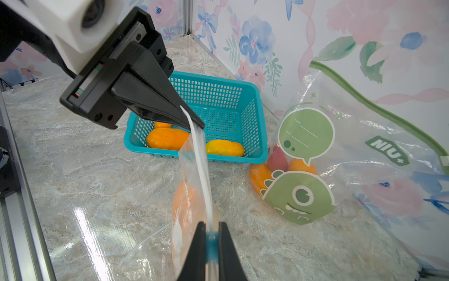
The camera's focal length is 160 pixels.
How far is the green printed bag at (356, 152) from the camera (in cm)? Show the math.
Physical span ≈ 28.2 cm
Edges: (310, 222), (385, 110)
Span in the image = √((385 − 310)² + (222 − 110)²) = 135 px
Depth = focal length × physical span ÷ span in the image = 160 × 28.2 ÷ 135 = 33.4 cm
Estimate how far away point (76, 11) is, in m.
0.07
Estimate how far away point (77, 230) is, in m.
0.36
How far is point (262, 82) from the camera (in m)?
0.61
